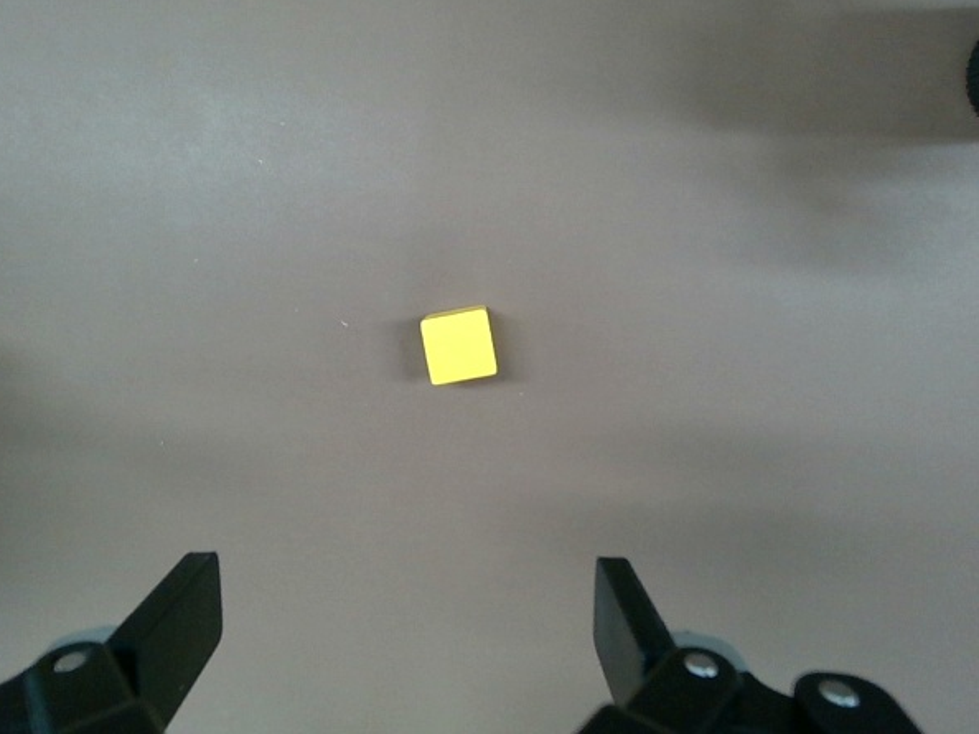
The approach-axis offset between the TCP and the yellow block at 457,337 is 31.0 cm.
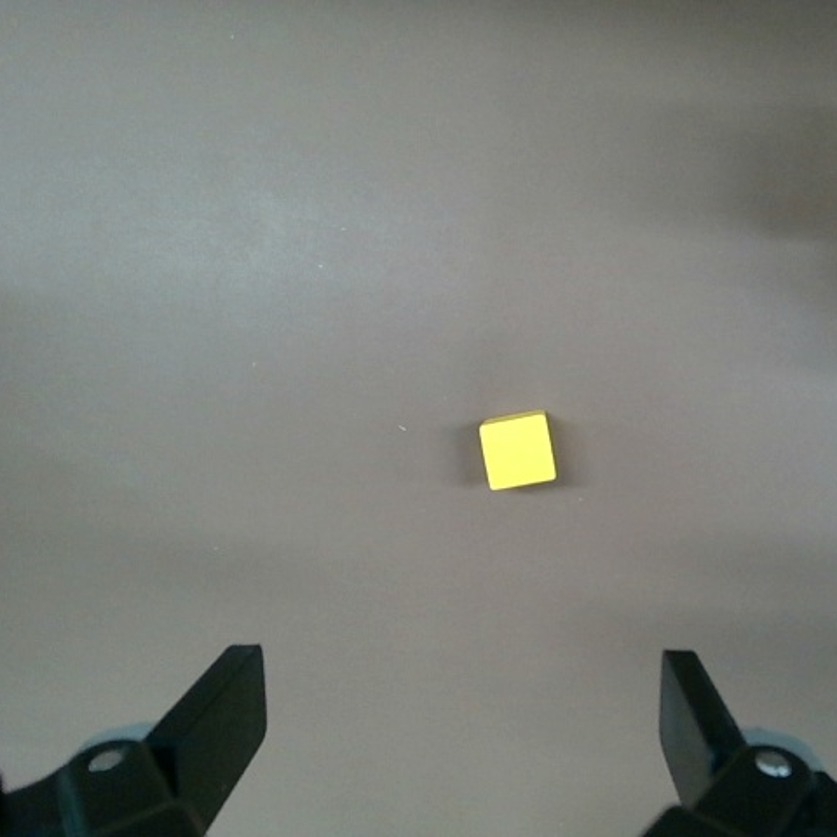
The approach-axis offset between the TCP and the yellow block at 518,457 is 33.5 cm.
